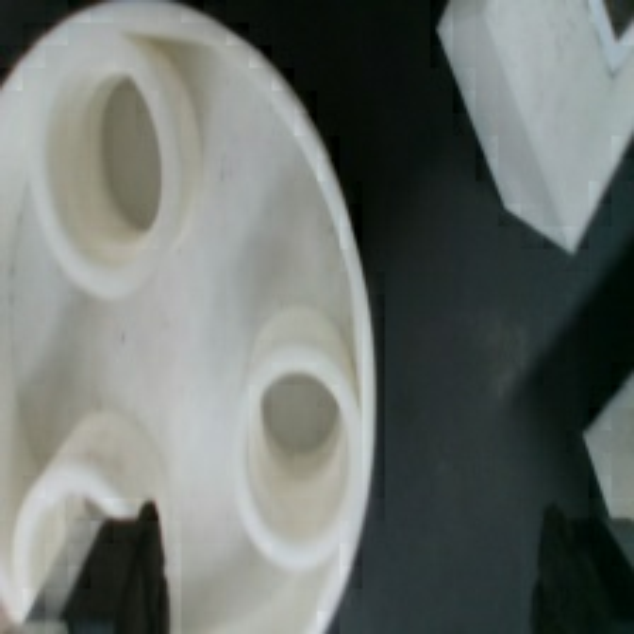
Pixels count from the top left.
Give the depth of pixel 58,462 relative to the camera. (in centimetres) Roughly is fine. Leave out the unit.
11
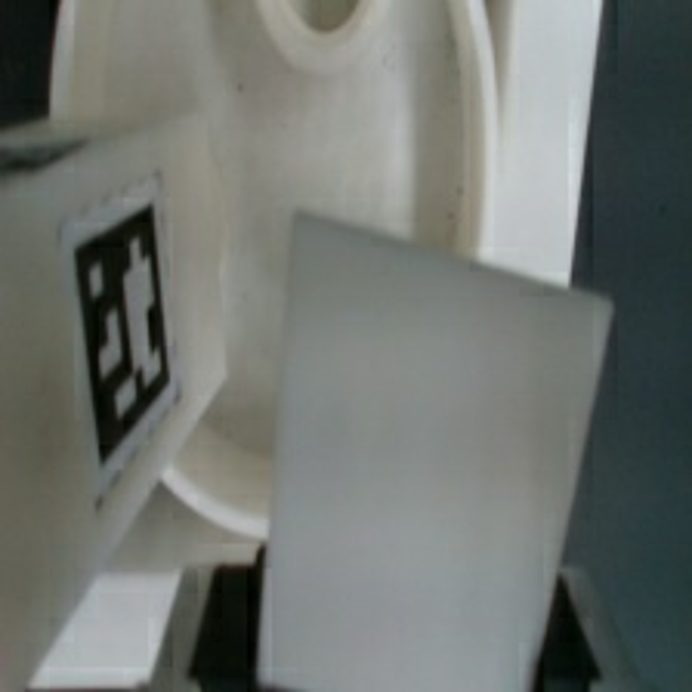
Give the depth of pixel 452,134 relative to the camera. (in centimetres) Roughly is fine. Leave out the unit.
13
